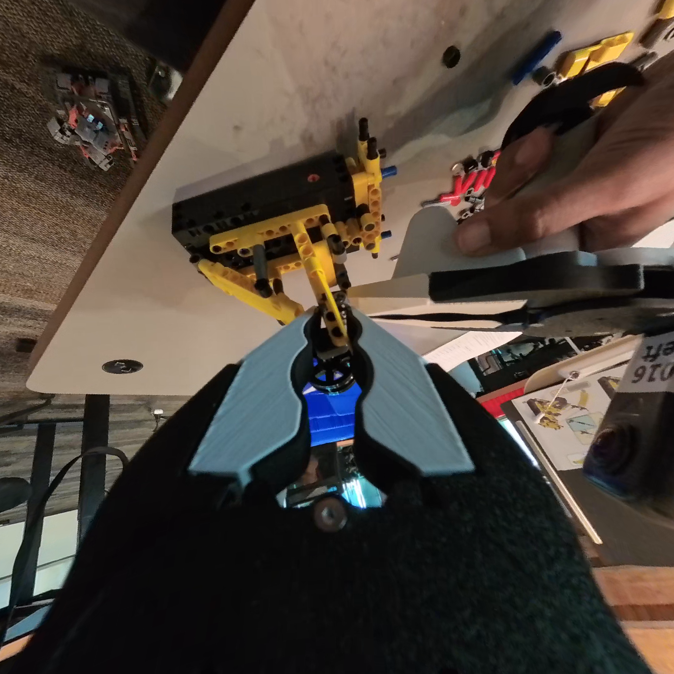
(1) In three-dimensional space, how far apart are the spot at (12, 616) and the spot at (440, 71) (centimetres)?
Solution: The straight-line distance between the spot at (12, 616) and the spot at (440, 71) is 221.9 cm.
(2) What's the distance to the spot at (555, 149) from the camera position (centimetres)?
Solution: Looking through the camera, the spot at (555, 149) is about 13.1 cm away.
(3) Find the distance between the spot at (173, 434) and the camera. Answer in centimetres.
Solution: The camera is separated from the spot at (173, 434) by 7.1 cm.
